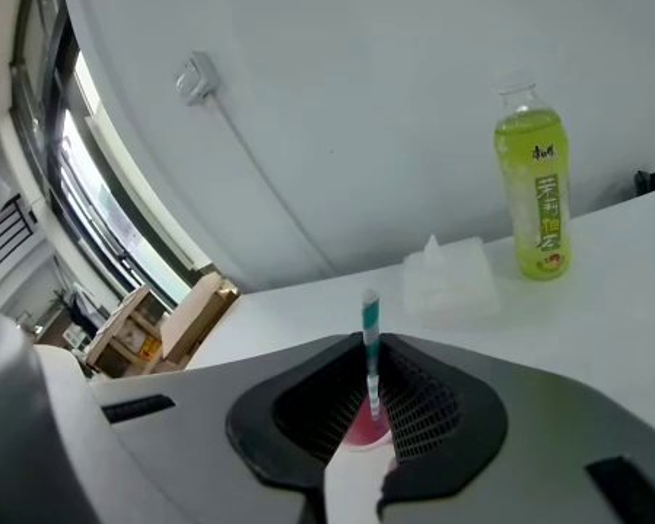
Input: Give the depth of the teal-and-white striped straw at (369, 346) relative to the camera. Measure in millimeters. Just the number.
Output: 102
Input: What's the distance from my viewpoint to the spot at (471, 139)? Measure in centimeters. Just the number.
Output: 27.4
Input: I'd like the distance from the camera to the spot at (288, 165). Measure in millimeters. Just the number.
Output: 419
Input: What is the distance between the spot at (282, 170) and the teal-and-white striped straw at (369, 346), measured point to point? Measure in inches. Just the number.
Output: 16.3
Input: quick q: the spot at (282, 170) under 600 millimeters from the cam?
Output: yes
